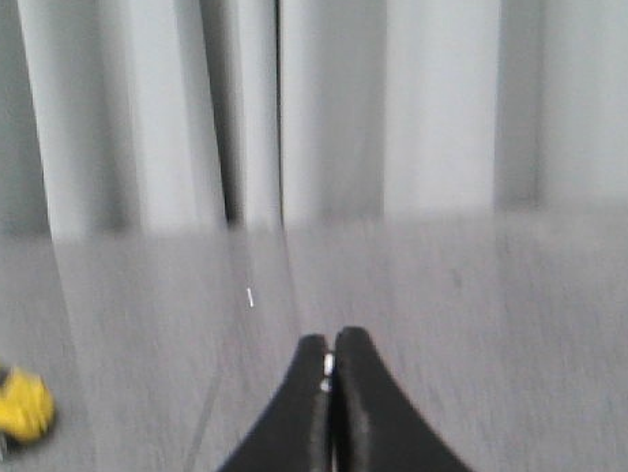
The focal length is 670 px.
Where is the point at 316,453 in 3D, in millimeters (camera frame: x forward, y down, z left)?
(78, 25, 0)

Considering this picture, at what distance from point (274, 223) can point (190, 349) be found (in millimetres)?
289

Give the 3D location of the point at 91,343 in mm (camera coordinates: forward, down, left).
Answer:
(466, 72, 151)

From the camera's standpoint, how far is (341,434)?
0.089 meters

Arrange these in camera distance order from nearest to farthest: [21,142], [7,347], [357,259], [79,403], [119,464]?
1. [119,464]
2. [79,403]
3. [7,347]
4. [357,259]
5. [21,142]

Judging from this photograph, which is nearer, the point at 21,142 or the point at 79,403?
the point at 79,403

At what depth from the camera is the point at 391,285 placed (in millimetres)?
526

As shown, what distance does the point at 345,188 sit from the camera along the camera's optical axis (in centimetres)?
72.5

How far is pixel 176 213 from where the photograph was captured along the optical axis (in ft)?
2.341

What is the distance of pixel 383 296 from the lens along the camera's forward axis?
1.659 feet

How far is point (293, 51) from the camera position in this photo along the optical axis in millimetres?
660

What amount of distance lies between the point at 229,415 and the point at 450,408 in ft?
0.382

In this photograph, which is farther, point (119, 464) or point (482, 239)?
point (482, 239)

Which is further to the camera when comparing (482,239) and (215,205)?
(215,205)

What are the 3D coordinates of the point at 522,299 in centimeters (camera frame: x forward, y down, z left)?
(48.4, 4.5, -15.0)

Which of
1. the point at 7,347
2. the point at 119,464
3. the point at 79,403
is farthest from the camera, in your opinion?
the point at 7,347

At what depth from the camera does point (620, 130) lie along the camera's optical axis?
68.4 centimetres

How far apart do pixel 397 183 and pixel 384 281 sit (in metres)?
0.213

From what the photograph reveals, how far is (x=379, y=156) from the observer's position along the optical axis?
723 millimetres

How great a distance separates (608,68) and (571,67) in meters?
0.035

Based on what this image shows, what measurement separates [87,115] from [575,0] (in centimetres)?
50.9

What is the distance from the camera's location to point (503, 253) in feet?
1.925

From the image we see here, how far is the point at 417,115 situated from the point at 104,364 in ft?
1.354
